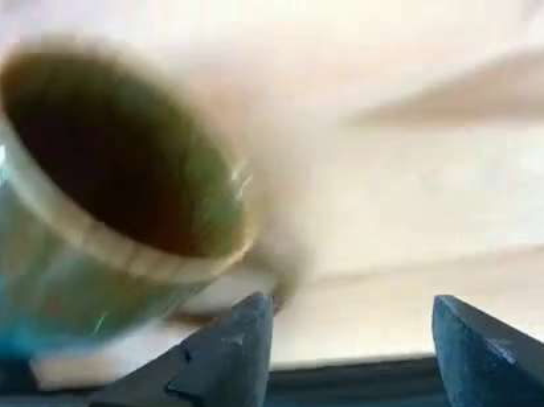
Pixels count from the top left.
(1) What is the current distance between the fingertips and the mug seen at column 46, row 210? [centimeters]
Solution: It measures 9.1 cm.
